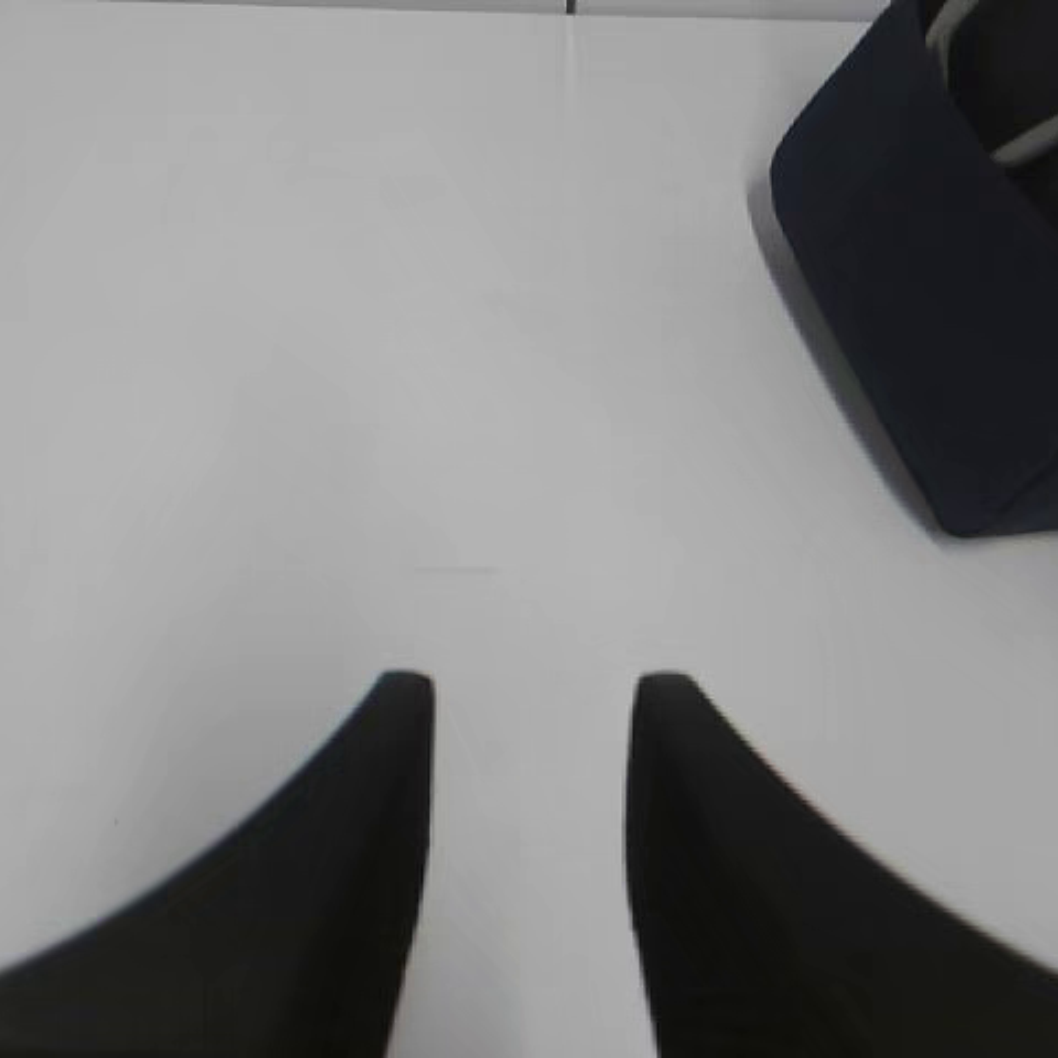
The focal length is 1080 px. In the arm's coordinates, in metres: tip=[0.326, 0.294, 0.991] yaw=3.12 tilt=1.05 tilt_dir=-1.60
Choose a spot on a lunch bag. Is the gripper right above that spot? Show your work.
Lunch bag: at (1017, 289)
Spot straight below the gripper: below the image
Offset right in the image: about 0.178 m
Offset up in the image: about 0.259 m
Image right, in the arm's axes = (cos(yaw), sin(yaw)) = (cos(3.12), sin(3.12)) = (-1.000, 0.022)
Image up, in the arm's axes = (-sin(yaw), cos(yaw)) = (-0.022, -1.000)
Move = offset right * image right + offset up * image up = 0.178 * (-1.000, 0.022) + 0.259 * (-0.022, -1.000) = (-0.184, -0.255) m
New position = tip + move = (0.326, 0.294) + (-0.184, -0.255) = (0.142, 0.039) m
Length of the move = sqrt((-0.184)^2 + (-0.255)^2) = 0.314 m
Lined up (within 0.02 m)? 0.314 >= 0.02, so no
